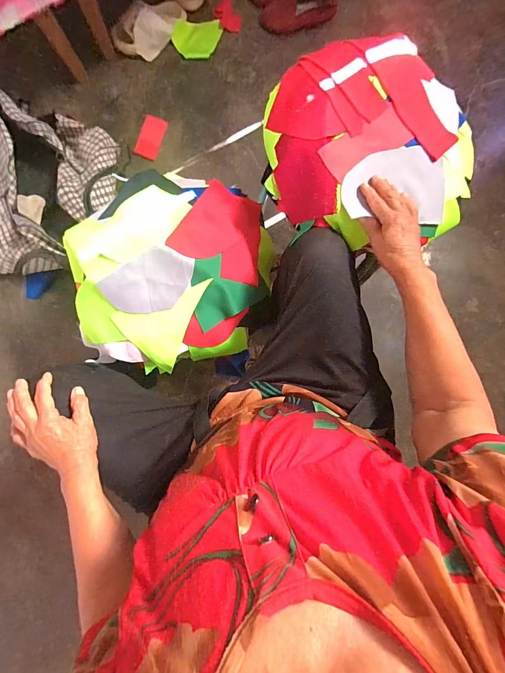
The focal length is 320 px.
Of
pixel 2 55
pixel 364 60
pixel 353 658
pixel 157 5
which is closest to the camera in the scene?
pixel 353 658

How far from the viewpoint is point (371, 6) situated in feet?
3.344

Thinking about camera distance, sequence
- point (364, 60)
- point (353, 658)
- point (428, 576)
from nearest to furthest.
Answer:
1. point (353, 658)
2. point (428, 576)
3. point (364, 60)

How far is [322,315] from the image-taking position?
48.9 centimetres

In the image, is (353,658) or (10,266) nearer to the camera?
(353,658)

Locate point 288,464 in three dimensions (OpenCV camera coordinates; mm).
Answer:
(32, 113, 279)

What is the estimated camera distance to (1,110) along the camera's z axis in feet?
2.656

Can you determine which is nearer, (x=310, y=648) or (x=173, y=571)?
(x=310, y=648)

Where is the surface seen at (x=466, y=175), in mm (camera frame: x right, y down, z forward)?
(356, -268, 527)

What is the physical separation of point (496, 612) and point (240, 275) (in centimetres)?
52.0

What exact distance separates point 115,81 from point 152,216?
0.705 metres

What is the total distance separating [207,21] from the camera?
962 millimetres

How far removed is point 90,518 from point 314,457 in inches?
12.65

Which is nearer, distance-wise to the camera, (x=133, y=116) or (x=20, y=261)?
(x=20, y=261)

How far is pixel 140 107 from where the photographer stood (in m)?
0.959

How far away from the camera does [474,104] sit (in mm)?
1026

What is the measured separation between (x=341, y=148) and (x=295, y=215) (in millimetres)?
117

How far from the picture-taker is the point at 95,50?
903mm

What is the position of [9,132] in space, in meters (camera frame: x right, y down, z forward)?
(-0.638, -0.538, 0.831)

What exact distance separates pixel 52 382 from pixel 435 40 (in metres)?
1.462

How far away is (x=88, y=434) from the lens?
1.489 feet

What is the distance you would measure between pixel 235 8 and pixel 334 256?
40.08 inches

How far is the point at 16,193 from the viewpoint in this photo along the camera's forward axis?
84.9 centimetres
